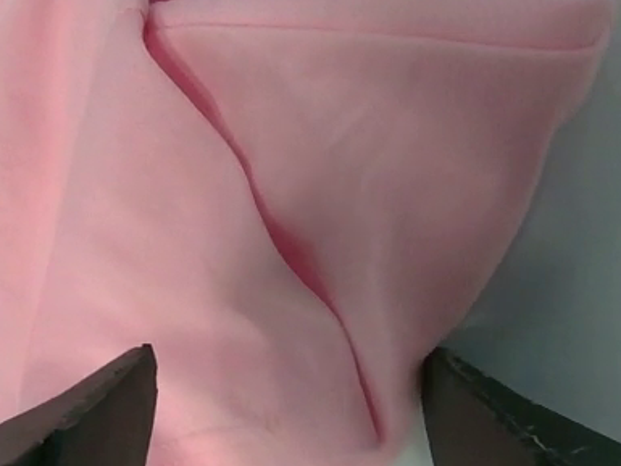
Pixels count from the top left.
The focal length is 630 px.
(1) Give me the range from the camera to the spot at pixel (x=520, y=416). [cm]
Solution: 9.8 centimetres.
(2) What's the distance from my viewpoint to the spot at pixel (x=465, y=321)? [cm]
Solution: 14.1 centimetres.
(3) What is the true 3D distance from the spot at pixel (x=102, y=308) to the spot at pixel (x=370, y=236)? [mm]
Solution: 102 millimetres.
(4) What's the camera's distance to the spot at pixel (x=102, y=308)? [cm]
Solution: 19.9 centimetres.
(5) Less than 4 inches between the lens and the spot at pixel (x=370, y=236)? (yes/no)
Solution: No.
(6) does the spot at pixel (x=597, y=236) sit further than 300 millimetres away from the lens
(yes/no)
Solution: No.
